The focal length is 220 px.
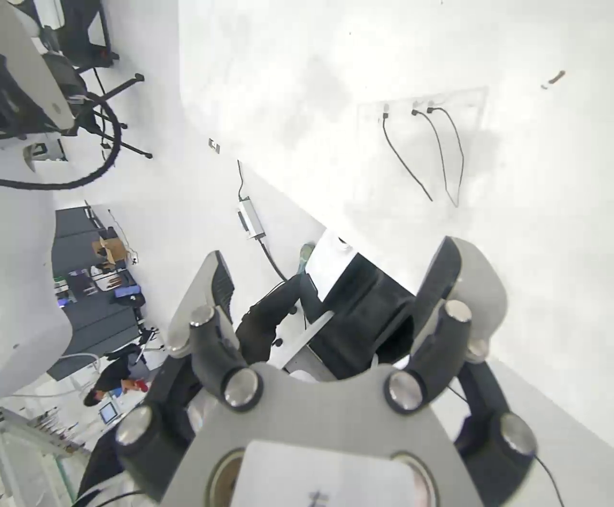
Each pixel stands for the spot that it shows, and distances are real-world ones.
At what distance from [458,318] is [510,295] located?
17.8cm

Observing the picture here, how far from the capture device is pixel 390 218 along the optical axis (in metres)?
0.237

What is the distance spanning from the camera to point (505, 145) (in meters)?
0.167

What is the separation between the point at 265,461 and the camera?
4.7 centimetres

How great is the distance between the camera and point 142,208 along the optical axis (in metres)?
2.647

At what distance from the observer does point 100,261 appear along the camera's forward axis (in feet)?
11.083

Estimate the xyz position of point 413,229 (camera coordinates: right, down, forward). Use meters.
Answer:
(0.094, -0.008, 0.226)

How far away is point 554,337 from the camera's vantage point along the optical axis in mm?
186

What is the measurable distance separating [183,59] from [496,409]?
52.8 centimetres

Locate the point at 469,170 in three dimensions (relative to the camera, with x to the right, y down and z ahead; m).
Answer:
(0.125, -0.057, 0.184)

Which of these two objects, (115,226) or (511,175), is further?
(115,226)

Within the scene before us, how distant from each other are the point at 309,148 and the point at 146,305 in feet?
16.945

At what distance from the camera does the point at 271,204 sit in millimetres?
1330

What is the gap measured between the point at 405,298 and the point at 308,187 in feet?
1.765

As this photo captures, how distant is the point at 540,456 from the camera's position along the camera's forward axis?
871mm

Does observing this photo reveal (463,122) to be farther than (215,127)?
No

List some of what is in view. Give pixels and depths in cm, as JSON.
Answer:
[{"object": "worktop", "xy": [288, 72], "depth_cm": 25.3}]

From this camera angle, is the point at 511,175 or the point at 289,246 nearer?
the point at 511,175
